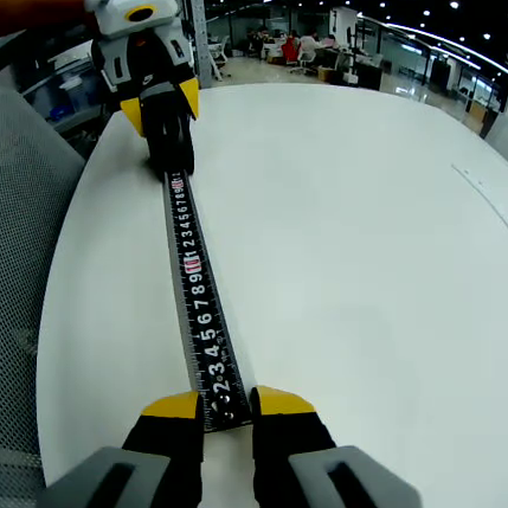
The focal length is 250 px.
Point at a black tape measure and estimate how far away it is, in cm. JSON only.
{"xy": [211, 361], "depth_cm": 12.4}
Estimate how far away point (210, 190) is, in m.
0.231
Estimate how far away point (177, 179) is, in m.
0.229
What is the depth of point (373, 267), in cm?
16.8
